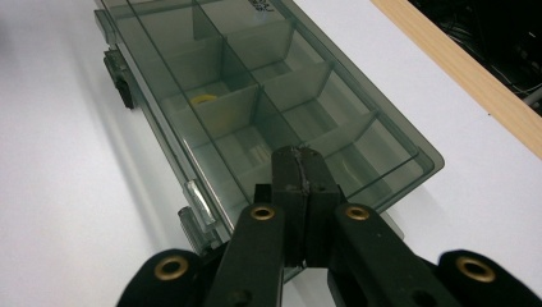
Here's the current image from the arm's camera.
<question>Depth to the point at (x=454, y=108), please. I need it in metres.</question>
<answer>0.258 m.</answer>
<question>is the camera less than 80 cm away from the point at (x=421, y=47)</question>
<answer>Yep.</answer>
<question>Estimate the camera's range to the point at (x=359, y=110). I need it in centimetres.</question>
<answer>19.4 cm.</answer>
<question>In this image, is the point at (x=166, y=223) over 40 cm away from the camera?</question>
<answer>Nope.</answer>
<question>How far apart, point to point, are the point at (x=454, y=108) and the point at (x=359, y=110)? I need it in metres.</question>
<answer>0.128 m.</answer>
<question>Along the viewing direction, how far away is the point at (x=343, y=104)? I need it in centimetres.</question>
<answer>20.6 cm.</answer>
